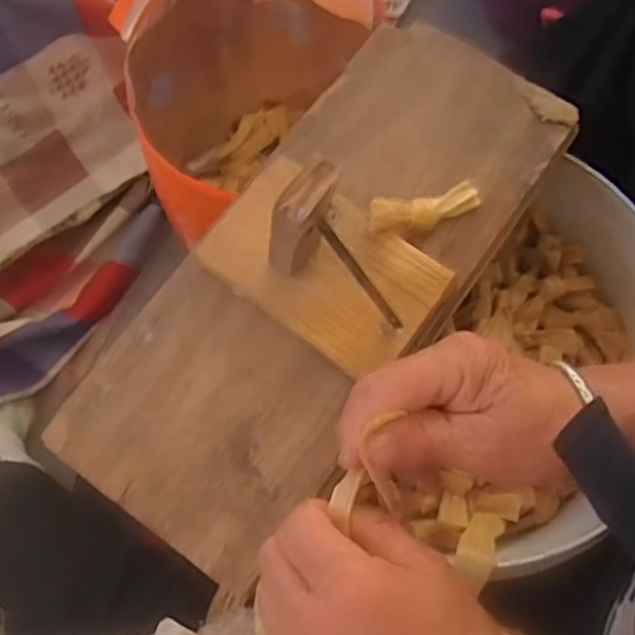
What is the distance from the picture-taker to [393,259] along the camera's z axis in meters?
0.428

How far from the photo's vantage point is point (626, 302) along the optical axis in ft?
1.738

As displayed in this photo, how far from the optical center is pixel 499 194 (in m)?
0.452

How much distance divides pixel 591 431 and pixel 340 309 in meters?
0.181

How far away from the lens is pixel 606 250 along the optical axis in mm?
520

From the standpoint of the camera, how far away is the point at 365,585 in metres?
0.268

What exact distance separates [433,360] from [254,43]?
1.563ft

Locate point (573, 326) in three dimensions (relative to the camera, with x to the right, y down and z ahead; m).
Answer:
(0.200, 0.007, 0.529)

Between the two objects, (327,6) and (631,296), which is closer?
(631,296)

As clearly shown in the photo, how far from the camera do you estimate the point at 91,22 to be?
2.222 ft

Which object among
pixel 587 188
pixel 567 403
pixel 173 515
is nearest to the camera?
pixel 567 403

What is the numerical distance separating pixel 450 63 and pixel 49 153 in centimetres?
43.9

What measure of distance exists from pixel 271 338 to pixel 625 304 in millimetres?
289

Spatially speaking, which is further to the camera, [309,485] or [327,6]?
[327,6]

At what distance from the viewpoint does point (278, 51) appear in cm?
67.1

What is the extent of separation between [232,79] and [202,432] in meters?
0.438

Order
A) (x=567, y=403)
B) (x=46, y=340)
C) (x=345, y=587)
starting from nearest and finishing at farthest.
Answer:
(x=345, y=587) < (x=567, y=403) < (x=46, y=340)

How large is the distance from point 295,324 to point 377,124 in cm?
15.6

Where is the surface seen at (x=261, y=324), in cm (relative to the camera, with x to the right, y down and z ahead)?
(-3.6, 0.4, 43.1)

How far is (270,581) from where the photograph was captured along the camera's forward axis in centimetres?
29.9

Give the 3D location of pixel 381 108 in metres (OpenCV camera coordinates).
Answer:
(0.044, -0.144, 0.468)

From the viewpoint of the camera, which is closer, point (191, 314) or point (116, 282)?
point (191, 314)

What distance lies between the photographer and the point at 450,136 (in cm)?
46.8
